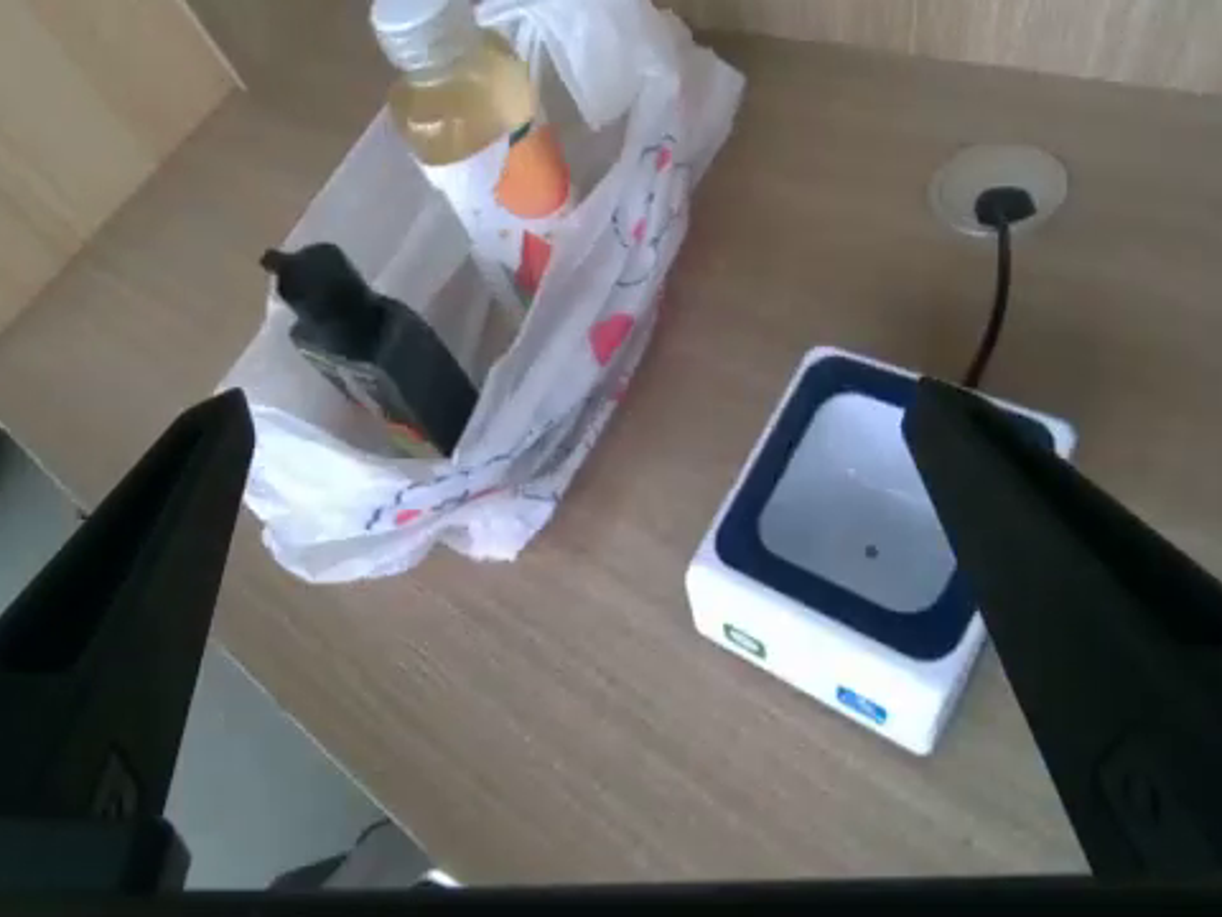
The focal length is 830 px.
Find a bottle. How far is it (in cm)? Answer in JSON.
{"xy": [467, 115], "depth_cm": 35.3}
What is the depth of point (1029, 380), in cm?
36.5
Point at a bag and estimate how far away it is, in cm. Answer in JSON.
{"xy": [360, 508], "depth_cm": 37.5}
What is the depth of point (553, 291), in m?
0.388
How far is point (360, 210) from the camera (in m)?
0.513
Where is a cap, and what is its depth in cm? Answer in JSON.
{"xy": [421, 42], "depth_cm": 33.5}
